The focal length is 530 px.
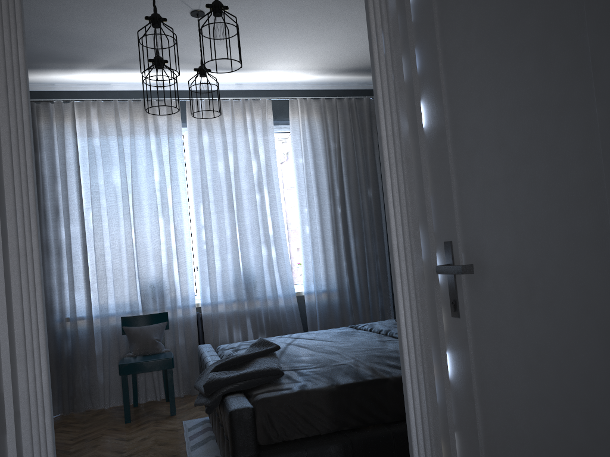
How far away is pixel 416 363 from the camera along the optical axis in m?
1.56

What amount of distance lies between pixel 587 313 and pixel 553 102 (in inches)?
16.4

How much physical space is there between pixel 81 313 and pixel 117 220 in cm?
88

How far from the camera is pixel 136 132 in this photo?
16.1 ft

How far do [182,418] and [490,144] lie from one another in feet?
11.9

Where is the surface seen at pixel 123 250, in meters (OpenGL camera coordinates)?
(-1.66, -0.13, -4.82)

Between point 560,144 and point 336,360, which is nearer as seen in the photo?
point 560,144

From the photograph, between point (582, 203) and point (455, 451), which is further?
point (455, 451)

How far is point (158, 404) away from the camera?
466 centimetres

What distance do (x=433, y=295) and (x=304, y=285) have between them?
3.77 meters

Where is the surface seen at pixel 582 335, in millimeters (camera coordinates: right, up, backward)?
(536, -192, -1022)

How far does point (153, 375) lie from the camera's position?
4770 millimetres

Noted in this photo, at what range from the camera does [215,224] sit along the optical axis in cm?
505

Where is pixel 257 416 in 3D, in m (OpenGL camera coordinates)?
(-0.21, -0.80, -2.35)

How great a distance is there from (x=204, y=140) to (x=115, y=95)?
958 millimetres

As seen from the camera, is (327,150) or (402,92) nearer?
(402,92)

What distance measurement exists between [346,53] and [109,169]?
240 centimetres

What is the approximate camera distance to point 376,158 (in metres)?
5.53

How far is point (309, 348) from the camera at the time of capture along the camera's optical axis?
314cm

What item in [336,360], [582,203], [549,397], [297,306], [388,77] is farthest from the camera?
[297,306]

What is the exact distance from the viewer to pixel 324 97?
17.7ft

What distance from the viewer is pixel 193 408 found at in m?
4.41

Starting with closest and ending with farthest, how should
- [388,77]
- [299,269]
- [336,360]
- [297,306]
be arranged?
[388,77], [336,360], [297,306], [299,269]
